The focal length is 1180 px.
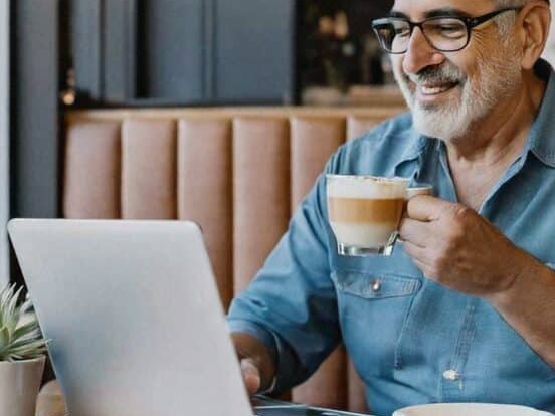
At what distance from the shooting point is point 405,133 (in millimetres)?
2232

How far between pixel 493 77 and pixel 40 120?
1.29 metres

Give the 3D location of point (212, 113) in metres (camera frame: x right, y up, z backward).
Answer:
(-0.16, 0.23, -2.88)

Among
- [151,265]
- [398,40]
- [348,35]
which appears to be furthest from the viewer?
[348,35]

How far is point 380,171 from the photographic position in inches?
87.5

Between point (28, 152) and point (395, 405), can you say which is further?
point (28, 152)

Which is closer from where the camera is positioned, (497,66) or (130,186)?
(497,66)

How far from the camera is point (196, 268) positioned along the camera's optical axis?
53.2 inches

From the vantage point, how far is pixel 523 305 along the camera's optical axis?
1.64 metres

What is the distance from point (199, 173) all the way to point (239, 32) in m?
0.54

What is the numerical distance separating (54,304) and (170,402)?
0.22 meters

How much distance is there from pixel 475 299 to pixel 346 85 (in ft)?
7.65

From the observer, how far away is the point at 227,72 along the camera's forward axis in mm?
3222

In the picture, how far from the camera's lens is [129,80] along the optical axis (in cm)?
318

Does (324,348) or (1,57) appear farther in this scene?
(1,57)

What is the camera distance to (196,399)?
1.42m

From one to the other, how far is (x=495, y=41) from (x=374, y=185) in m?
0.56

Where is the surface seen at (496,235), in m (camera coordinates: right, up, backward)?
(0.30, -0.04, -1.58)

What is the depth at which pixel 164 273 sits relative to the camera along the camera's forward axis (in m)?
1.39

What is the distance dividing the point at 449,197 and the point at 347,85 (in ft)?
7.08

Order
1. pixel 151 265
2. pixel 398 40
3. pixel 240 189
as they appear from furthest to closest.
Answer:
pixel 240 189, pixel 398 40, pixel 151 265

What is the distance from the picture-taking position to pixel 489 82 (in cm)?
200

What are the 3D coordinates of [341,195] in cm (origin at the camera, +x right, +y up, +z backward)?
(9, 2, -164)
